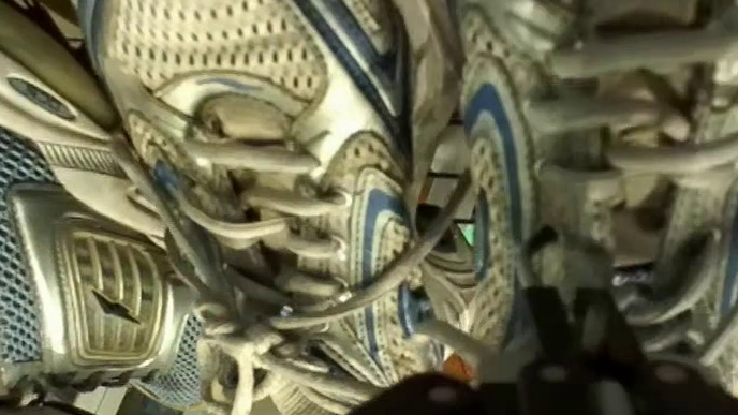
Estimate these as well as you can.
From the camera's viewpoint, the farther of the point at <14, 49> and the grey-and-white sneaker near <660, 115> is the point at <14, 49>.
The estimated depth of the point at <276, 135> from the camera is 22.3 cm.
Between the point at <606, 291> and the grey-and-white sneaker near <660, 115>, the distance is 3.7 cm.
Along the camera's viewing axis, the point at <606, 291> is 15.9 cm out.
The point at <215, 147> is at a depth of 22.1 cm.
